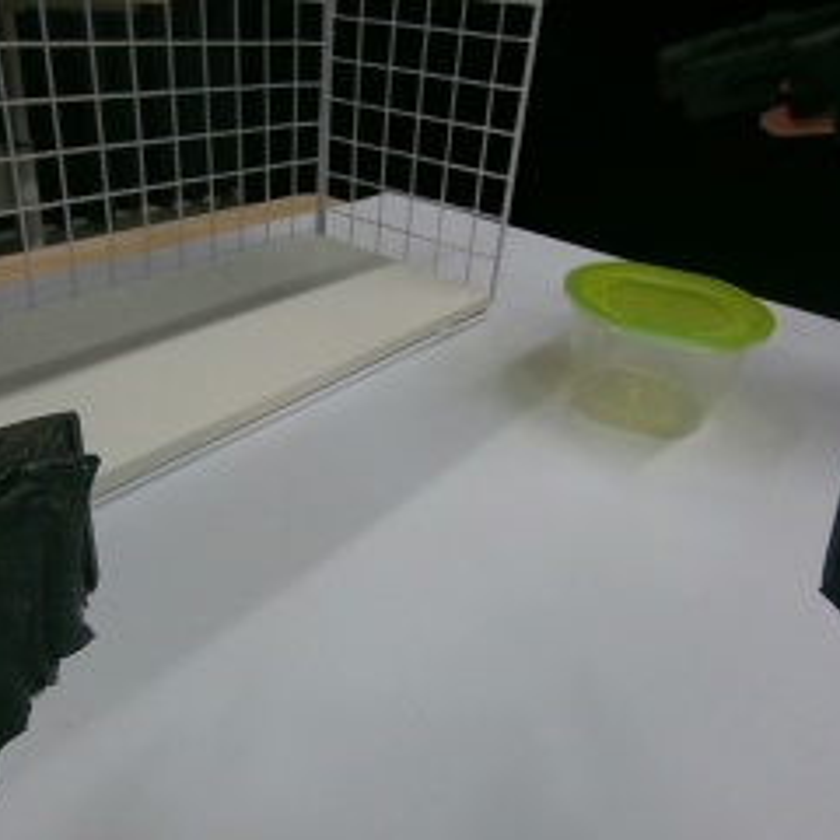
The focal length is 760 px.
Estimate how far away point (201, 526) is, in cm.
29.4
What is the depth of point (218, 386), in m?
0.361
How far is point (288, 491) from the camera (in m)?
0.319
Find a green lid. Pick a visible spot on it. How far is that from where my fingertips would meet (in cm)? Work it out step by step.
Where the fingertips would meet: pixel (453, 471), depth ~ 11.4 cm
Green lid: pixel (684, 306), depth ~ 38.9 cm
Forward = object depth - fingertip depth = 38.9 - 11.4 = 27.5 cm
Right of the fingertips ~ 14.2 cm
Down from the fingertips ~ -6.6 cm
Straight-line distance = sqrt(forward**2 + right**2 + down**2) = sqrt(27.5**2 + 14.2**2 + (-6.6)**2) = 31.6 cm
